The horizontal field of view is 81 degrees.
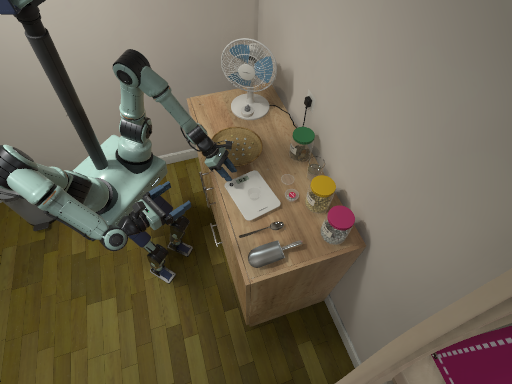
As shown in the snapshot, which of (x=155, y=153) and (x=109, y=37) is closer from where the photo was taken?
(x=109, y=37)

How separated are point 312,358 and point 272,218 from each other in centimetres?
94.7

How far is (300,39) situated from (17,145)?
1829 mm

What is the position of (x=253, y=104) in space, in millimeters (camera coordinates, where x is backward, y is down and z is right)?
(-1586, -465, -13)

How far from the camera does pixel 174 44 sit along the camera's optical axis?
1.70 metres

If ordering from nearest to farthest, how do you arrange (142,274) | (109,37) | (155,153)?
(109,37)
(142,274)
(155,153)

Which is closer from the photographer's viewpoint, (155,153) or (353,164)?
(353,164)

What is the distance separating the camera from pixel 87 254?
196.7 centimetres

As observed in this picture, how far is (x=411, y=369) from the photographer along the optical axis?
947 mm

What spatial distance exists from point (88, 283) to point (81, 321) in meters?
0.22

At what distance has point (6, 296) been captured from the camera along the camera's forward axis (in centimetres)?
180.3

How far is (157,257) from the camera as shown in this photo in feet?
4.95

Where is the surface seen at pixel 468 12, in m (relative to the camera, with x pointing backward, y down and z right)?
(-0.596, -0.359, 0.425)

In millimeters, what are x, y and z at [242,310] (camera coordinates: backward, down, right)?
(-1658, 659, -75)

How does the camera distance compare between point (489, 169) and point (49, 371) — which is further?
point (49, 371)

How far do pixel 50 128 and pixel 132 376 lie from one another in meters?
1.54

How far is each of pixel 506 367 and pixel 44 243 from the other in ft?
7.84

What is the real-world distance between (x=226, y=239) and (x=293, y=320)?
0.72 metres

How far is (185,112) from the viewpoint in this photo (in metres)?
1.04

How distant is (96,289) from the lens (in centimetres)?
183.9

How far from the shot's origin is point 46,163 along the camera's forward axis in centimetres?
205.4

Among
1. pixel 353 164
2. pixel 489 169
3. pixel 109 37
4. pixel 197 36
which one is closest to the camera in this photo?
pixel 489 169

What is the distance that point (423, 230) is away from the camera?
87.4 cm
